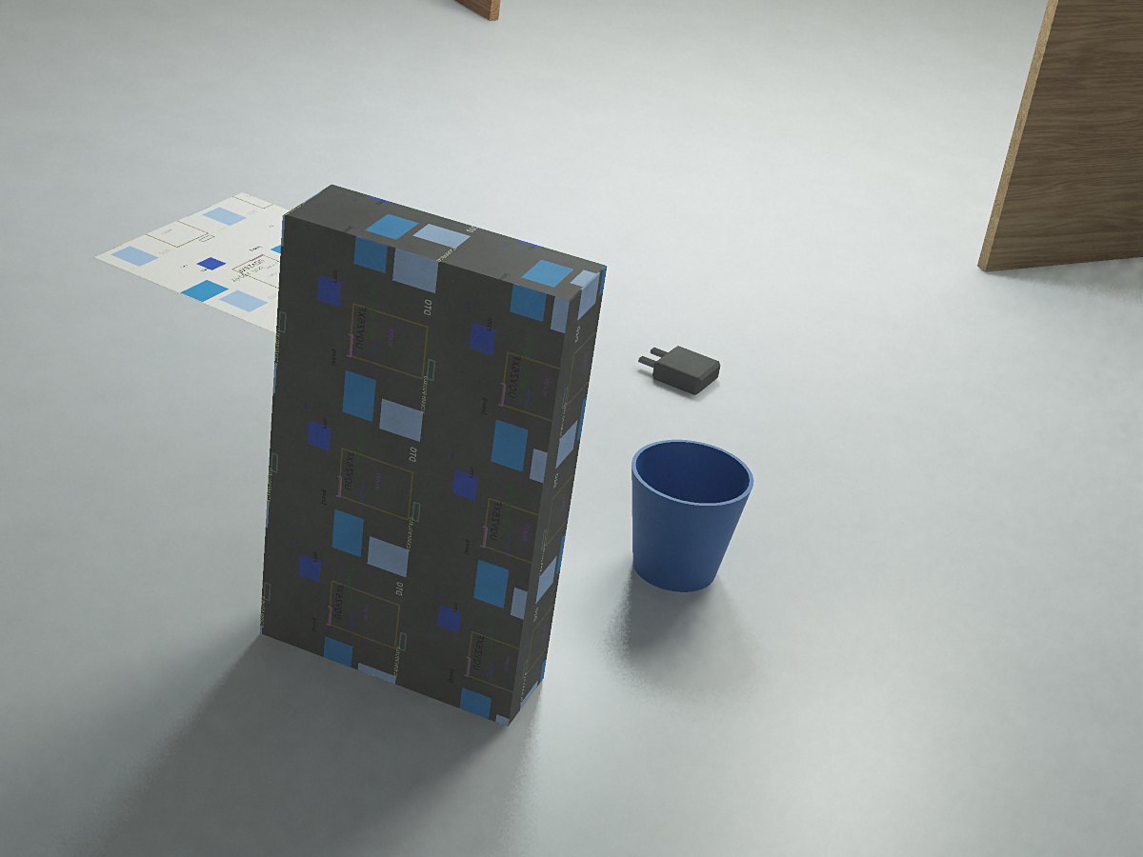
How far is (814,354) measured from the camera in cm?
166.6

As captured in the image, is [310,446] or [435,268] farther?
[310,446]

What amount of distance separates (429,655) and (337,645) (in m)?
0.067

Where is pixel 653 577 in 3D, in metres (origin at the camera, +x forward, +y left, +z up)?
(1.310, -0.059, -0.107)

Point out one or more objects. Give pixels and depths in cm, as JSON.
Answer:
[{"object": "box", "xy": [423, 446], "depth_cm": 108.7}, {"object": "cup", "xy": [679, 528], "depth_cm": 127.3}]

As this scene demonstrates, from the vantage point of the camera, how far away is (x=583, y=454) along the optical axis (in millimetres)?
1460

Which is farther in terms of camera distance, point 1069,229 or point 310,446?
point 1069,229

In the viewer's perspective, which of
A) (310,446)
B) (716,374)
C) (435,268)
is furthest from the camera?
(716,374)

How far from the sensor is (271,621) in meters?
1.197

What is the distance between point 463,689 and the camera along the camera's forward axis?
1.158m

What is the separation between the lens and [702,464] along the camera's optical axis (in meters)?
1.336

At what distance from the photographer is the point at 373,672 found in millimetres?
1182

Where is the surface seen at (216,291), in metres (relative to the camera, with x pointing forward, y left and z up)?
(1.619, 0.315, 0.122)

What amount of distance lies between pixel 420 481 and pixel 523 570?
82mm

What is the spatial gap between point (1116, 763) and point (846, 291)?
2.272 feet

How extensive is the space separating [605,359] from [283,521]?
0.511 m

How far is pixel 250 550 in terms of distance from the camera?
1287 millimetres

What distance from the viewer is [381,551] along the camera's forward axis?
113.5cm
